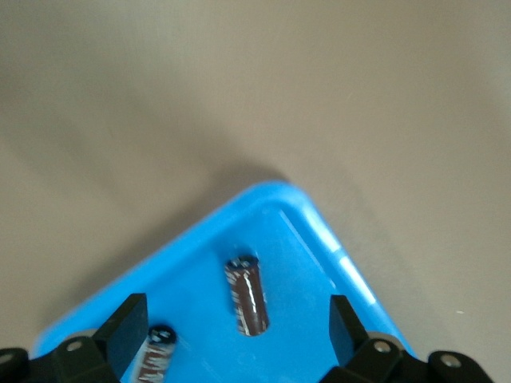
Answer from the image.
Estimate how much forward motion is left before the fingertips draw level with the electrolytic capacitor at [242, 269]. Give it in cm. 8.1 cm.
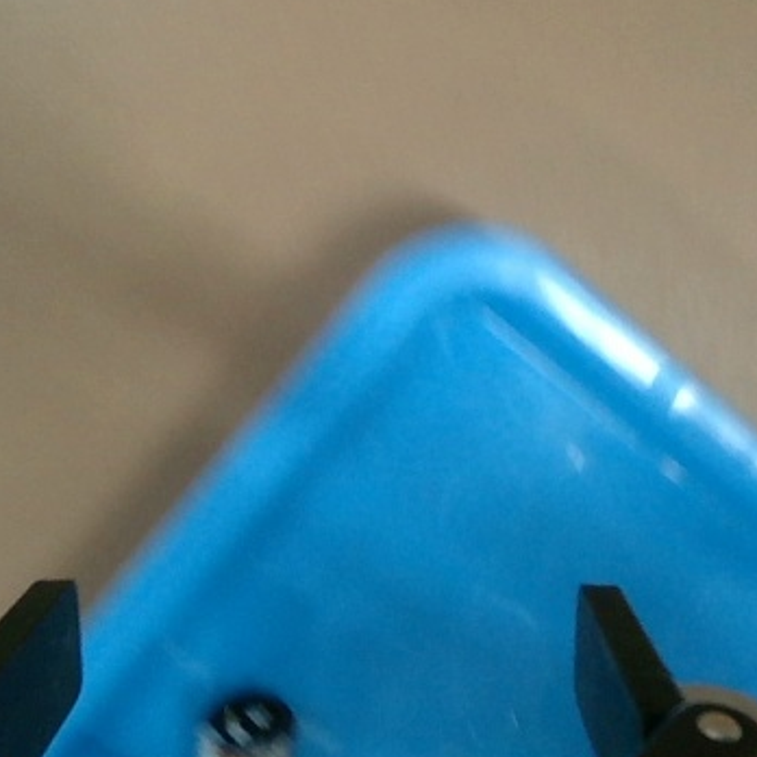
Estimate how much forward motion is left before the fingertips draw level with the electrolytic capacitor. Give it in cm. 8.7 cm.
